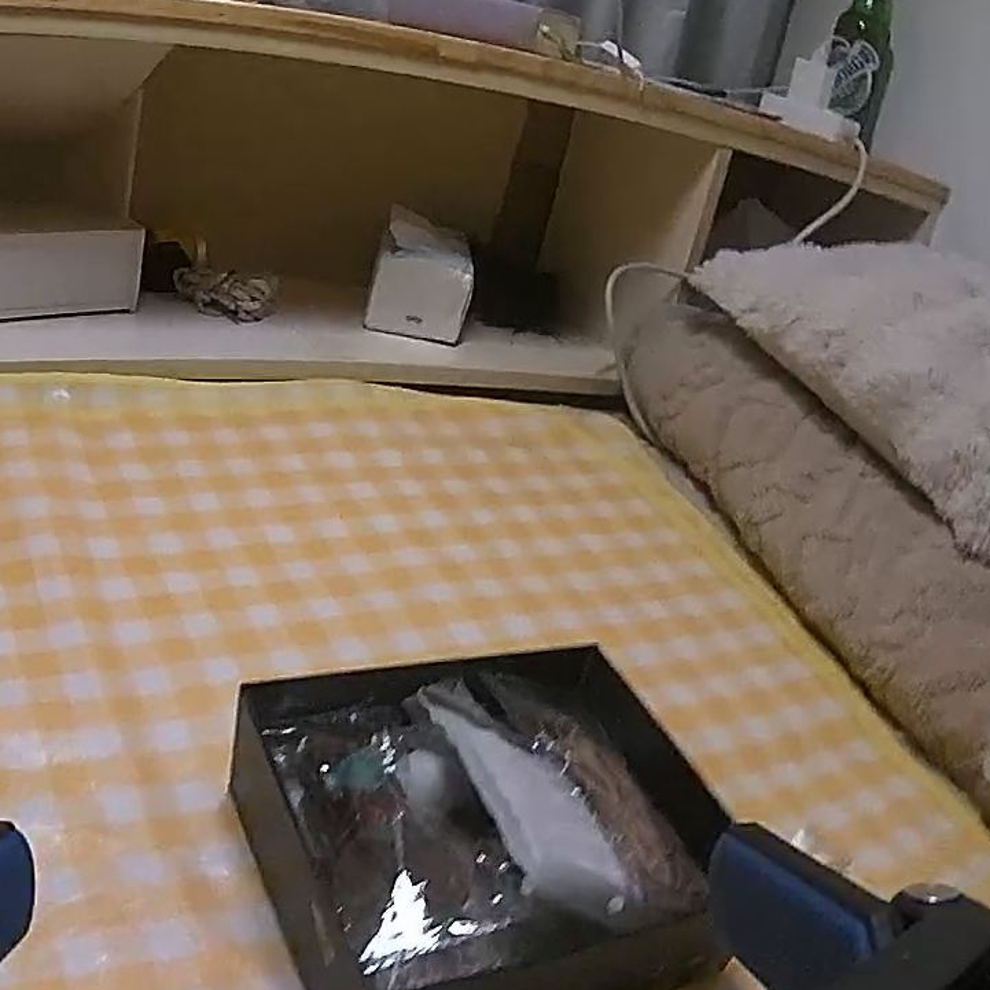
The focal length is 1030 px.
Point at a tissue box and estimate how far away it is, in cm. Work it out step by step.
Position in the image: (423, 279)
Endpoints: (374, 266), (474, 286)
Apparent size = √((474 - 374)² + (286 - 266)²) = 102 px
Real size ≈ 9.3 cm
Depth = focal length · real size / apparent size = 1030 · 9.3 / 102 = 93.9 cm
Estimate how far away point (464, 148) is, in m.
1.034
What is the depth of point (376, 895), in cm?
39.5
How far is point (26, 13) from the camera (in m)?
0.586
